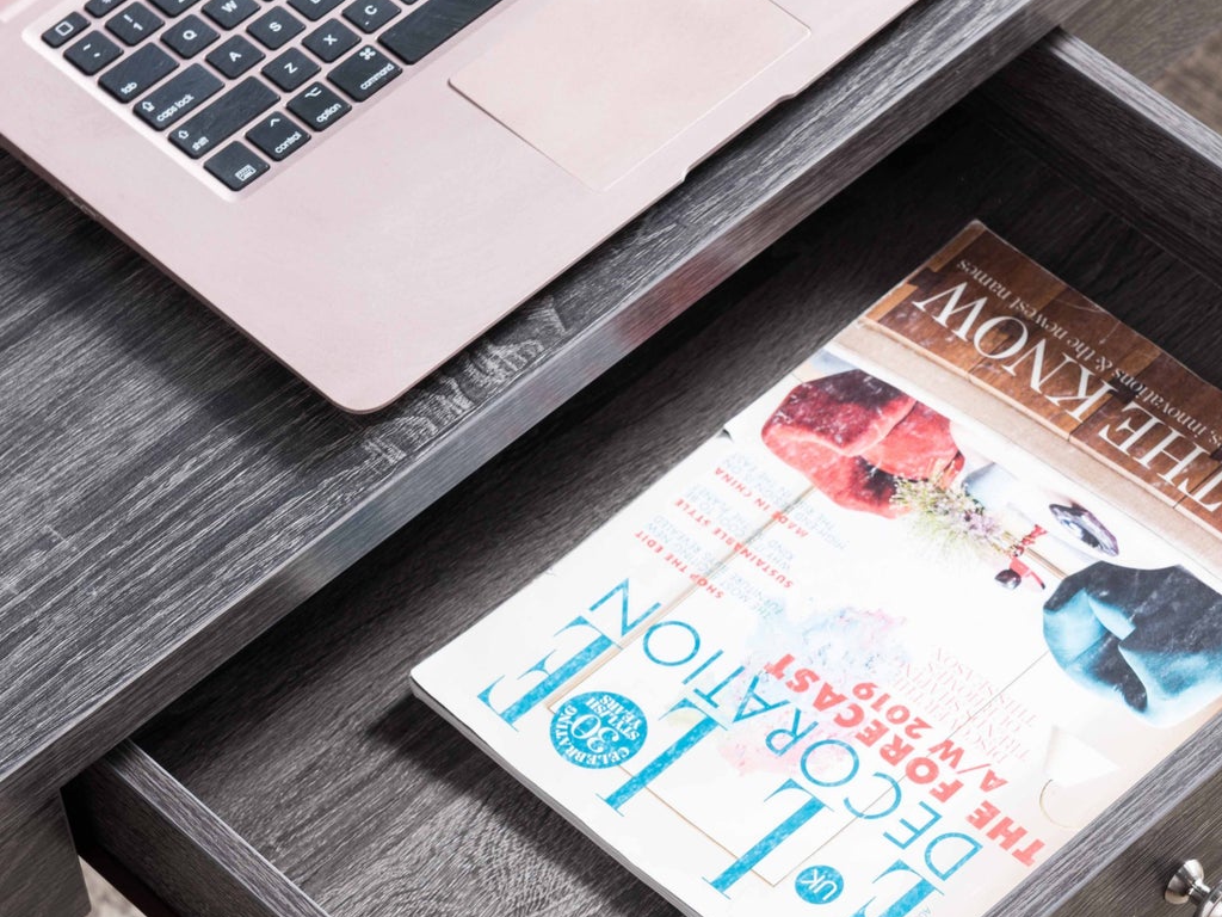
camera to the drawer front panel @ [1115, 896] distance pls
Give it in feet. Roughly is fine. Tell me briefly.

About 4 ft.

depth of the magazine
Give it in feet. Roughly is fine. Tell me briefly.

Around 4 ft.

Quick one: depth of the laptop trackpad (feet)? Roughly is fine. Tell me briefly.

Depth: 4 ft.

